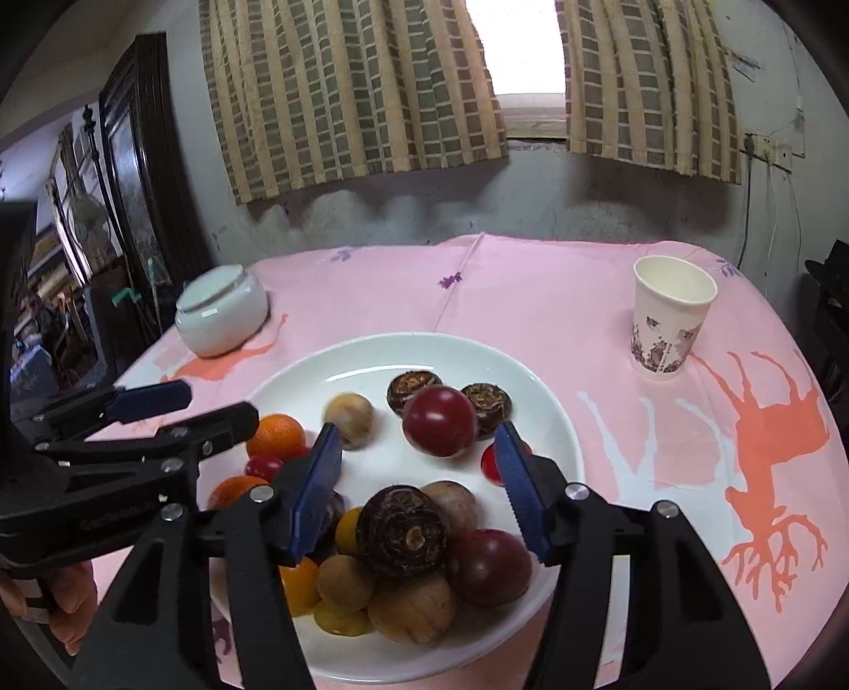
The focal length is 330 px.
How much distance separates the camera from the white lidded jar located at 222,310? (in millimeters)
343 millimeters.

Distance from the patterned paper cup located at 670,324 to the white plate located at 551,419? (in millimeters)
113 millimeters.

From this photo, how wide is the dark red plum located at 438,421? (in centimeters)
4.0 centimeters.

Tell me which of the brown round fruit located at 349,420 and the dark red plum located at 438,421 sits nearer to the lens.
The dark red plum.

